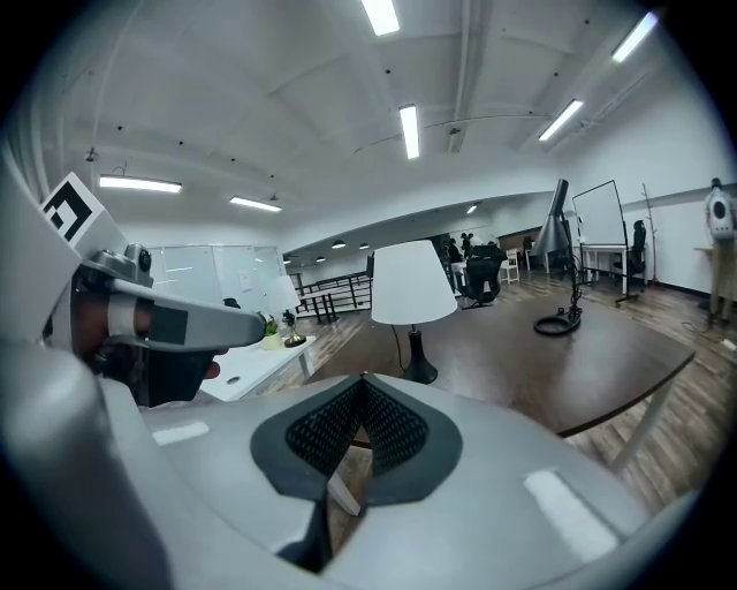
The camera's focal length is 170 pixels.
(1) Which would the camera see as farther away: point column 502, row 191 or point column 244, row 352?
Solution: Point column 502, row 191
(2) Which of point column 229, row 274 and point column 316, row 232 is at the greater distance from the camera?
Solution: Point column 316, row 232
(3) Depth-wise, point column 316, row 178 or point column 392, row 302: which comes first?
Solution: Point column 392, row 302
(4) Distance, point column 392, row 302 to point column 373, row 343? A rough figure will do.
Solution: 0.4 metres
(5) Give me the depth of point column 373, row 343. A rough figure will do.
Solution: 0.7 metres
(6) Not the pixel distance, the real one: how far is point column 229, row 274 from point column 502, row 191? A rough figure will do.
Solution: 6.4 metres
